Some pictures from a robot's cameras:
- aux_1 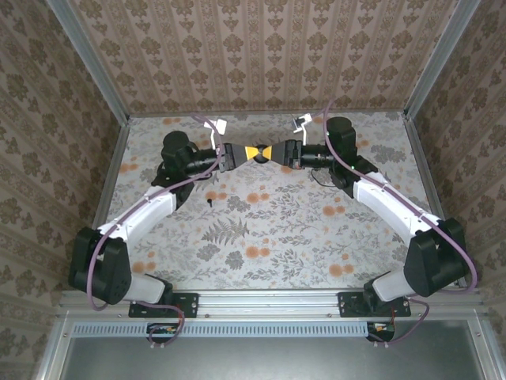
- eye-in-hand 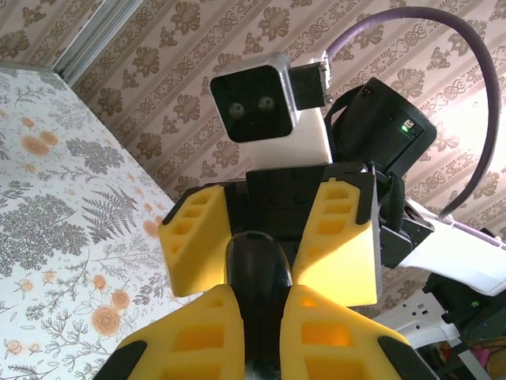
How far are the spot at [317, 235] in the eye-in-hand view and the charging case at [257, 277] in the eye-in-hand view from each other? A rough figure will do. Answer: 40 millimetres
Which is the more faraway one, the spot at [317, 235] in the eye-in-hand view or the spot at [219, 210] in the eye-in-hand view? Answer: the spot at [219, 210] in the eye-in-hand view
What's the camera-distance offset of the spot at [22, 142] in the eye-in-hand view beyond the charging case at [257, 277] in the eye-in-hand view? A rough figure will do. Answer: 393 millimetres
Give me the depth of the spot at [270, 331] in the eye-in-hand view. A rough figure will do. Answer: 84 millimetres
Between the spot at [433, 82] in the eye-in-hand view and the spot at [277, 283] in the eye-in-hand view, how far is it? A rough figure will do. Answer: 715 millimetres
